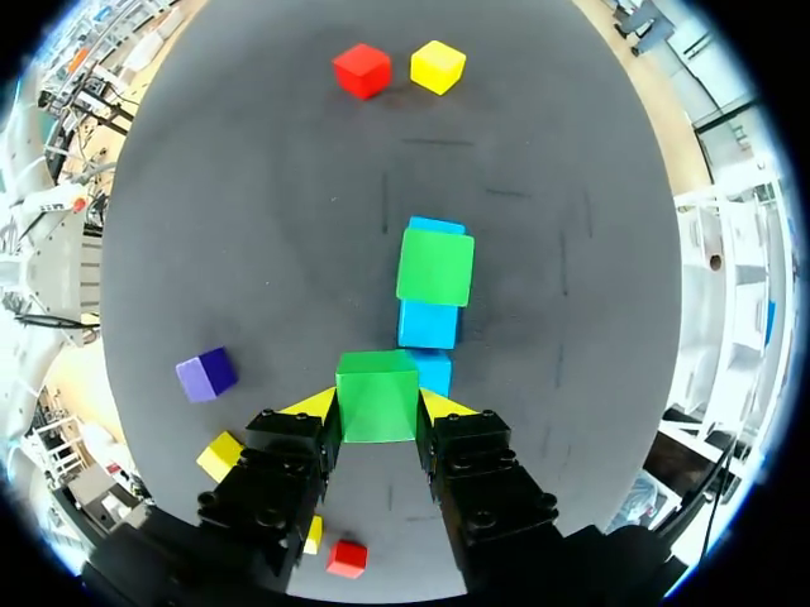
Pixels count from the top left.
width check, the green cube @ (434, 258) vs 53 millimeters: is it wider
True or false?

False

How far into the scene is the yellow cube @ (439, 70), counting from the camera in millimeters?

134

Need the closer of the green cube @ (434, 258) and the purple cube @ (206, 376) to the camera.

green cube

